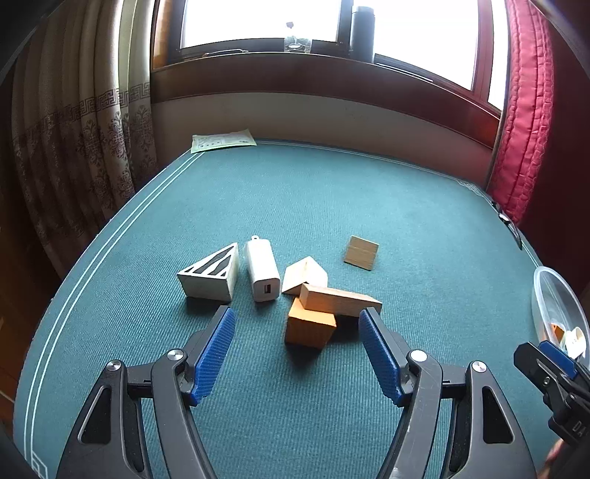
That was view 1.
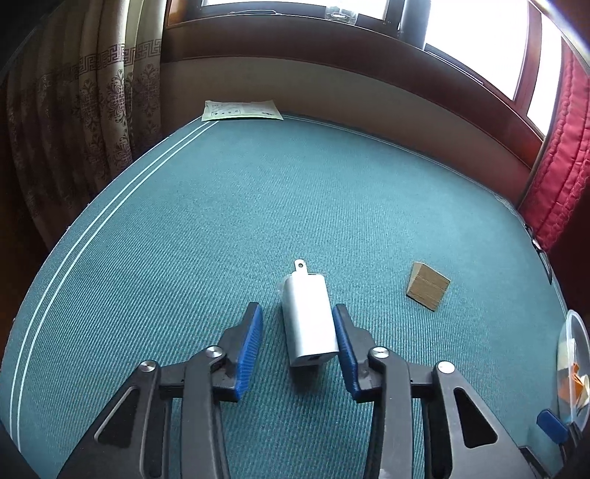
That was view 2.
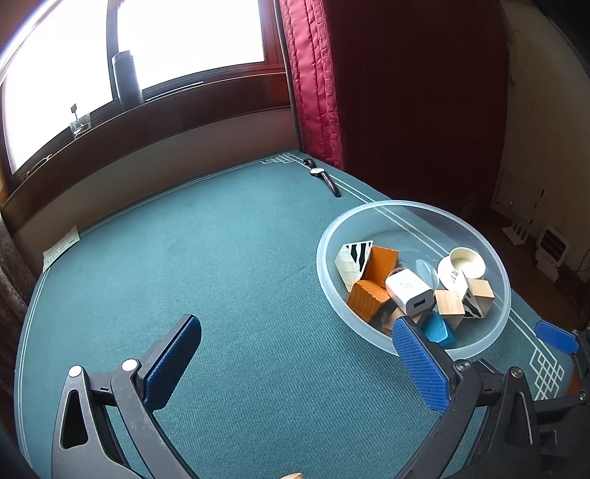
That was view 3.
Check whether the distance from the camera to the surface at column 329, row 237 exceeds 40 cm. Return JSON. {"result": false}
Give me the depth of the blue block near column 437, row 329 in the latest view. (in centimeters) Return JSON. {"result_cm": 16.1}
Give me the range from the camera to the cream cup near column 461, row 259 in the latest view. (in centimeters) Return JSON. {"result_cm": 21.8}
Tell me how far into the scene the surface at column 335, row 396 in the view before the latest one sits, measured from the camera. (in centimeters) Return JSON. {"result_cm": 10.2}
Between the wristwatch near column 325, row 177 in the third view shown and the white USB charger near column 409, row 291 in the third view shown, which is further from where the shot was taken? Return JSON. {"result": "wristwatch"}
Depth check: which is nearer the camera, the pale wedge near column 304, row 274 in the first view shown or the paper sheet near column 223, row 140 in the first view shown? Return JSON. {"result": "pale wedge"}
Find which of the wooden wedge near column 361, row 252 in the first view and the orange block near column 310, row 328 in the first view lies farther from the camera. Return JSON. {"result": "wooden wedge"}
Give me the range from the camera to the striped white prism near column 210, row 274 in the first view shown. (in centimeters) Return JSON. {"result_cm": 15.8}
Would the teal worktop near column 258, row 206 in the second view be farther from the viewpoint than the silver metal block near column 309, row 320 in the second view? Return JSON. {"result": true}
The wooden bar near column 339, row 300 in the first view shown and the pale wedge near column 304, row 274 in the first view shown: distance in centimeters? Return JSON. {"result_cm": 4.3}
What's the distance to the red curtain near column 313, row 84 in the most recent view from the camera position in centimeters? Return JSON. {"result_cm": 39.7}
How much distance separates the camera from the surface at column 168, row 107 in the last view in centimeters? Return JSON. {"result_cm": 42.2}
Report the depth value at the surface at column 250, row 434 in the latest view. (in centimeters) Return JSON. {"result_cm": 12.8}
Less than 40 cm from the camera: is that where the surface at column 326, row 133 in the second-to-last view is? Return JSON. {"result": true}
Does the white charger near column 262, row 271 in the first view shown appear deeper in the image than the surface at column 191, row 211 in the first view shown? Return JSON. {"result": false}
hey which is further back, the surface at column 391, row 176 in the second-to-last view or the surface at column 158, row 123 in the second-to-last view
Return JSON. {"result": "surface at column 158, row 123 in the second-to-last view"}
